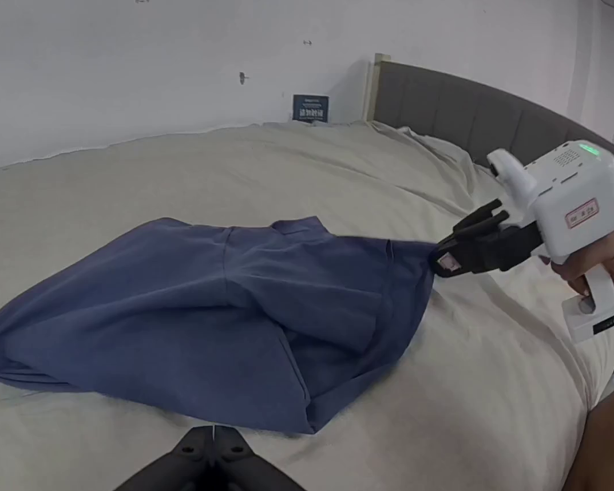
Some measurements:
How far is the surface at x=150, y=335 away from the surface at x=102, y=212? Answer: about 12.6 in
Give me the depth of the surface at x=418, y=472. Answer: about 8.3 in
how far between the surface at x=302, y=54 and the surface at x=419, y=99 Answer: about 18.2 in
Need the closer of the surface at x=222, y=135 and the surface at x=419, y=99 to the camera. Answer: the surface at x=222, y=135
